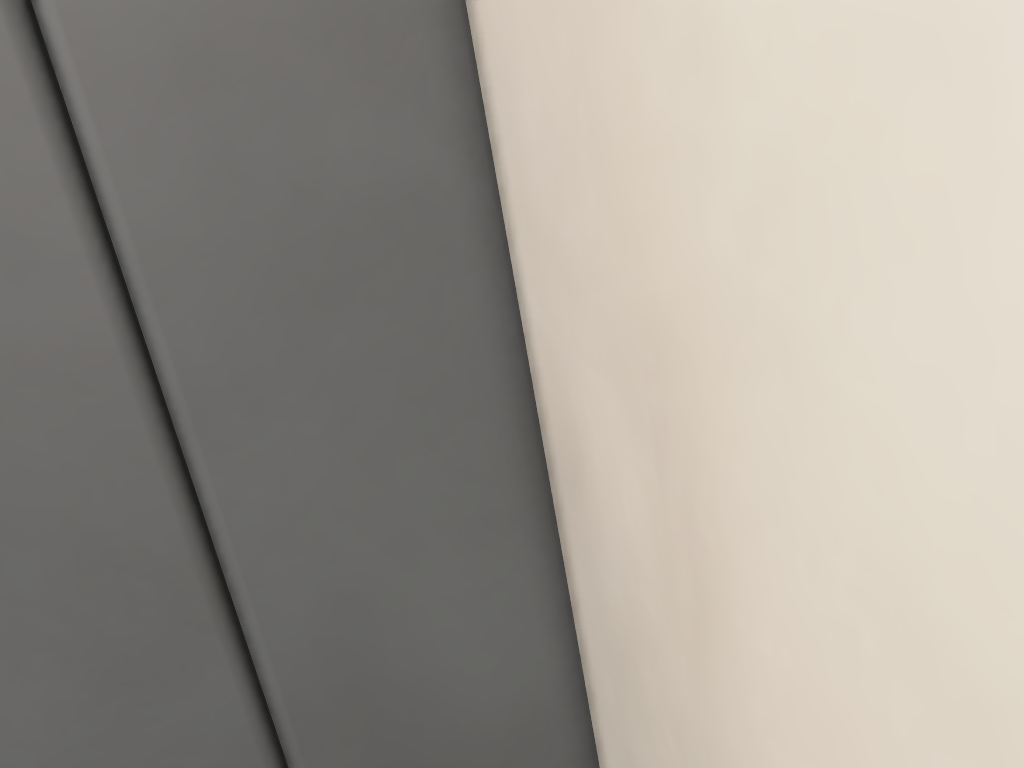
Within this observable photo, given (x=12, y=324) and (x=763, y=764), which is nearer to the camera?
(x=763, y=764)

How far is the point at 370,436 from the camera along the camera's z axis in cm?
80.9

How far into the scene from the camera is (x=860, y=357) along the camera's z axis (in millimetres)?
318

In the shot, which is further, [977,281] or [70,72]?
[70,72]

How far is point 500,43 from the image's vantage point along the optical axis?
0.65 m

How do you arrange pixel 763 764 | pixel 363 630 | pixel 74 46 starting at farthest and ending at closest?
pixel 363 630 → pixel 74 46 → pixel 763 764

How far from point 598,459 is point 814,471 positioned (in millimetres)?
320

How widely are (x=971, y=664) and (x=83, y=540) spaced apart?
70.4cm

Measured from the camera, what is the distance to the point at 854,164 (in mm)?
294

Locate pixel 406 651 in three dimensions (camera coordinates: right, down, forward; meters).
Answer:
(-0.105, 0.267, 0.888)

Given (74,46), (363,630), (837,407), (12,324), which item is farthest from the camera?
(363,630)

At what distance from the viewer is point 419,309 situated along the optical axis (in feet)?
2.58

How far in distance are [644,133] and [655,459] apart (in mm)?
206

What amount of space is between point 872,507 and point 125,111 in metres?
0.60

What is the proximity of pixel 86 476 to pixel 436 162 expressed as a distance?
39.8cm

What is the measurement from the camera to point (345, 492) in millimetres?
819

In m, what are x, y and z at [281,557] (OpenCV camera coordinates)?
(-0.213, 0.160, 0.822)

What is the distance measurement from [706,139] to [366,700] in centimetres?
70.0

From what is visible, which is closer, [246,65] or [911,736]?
[911,736]

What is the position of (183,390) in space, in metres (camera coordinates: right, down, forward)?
(-0.278, 0.005, 0.752)

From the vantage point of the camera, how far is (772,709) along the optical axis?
478 mm

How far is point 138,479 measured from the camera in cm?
76.4

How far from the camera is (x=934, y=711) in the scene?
12.98 inches
